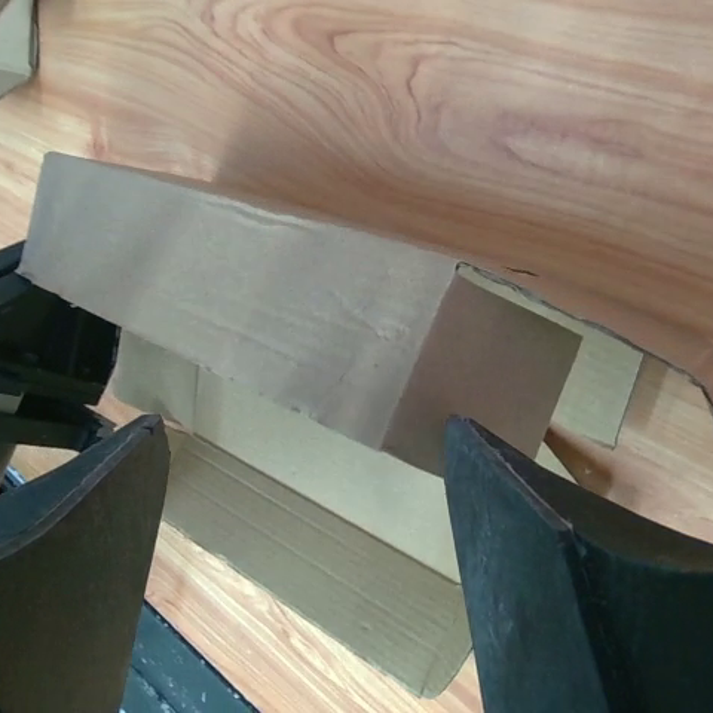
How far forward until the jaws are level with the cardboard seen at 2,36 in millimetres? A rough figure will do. That'd be 322 millimetres.
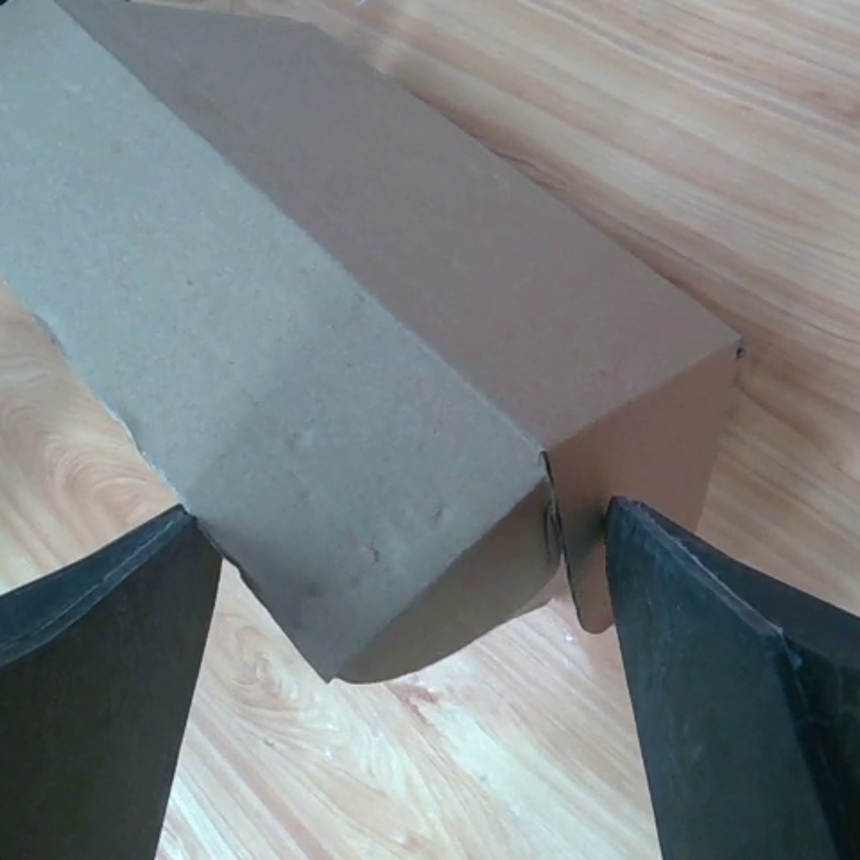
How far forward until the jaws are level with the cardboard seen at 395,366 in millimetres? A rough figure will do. That'd be 12 millimetres.
